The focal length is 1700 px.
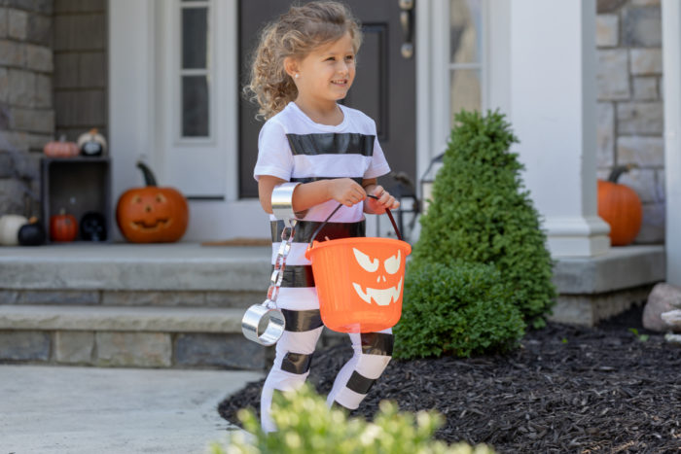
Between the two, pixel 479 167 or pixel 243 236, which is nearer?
pixel 479 167

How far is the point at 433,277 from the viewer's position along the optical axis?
6.99m

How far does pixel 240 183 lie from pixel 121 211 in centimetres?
98

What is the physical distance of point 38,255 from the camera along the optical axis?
9570 millimetres

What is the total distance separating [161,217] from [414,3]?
237 centimetres

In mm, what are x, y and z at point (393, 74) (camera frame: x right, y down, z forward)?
(384, -1107, 12289)

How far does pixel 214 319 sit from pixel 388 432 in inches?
224

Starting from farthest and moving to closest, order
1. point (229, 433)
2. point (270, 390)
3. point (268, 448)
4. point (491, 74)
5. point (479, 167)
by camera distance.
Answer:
point (491, 74)
point (479, 167)
point (229, 433)
point (270, 390)
point (268, 448)

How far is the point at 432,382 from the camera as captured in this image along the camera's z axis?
6.41 m

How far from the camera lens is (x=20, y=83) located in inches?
477

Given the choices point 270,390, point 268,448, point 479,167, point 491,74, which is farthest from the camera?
point 491,74

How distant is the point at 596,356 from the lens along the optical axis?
7441mm

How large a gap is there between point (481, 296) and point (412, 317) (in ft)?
1.04

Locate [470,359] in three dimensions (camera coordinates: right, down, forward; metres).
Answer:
(0.53, 0.54, 6.89)

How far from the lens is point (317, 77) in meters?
4.74

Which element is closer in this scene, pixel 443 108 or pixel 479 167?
pixel 479 167

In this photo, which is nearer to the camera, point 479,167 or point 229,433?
point 229,433

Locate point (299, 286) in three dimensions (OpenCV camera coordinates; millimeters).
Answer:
(-117, 168, 4793)

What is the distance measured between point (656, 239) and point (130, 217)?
3791 millimetres

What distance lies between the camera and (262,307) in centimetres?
451

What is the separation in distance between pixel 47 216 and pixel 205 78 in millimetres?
1741

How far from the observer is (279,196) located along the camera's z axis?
450cm

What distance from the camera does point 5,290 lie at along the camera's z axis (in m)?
9.16
